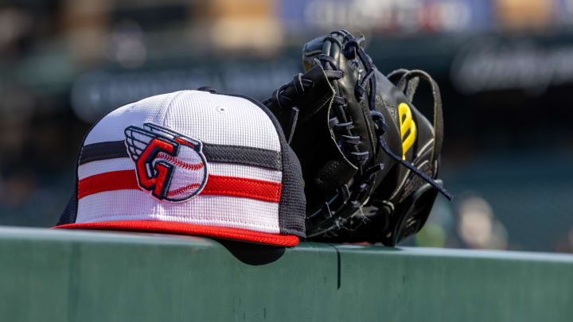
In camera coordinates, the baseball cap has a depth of 87 centimetres.
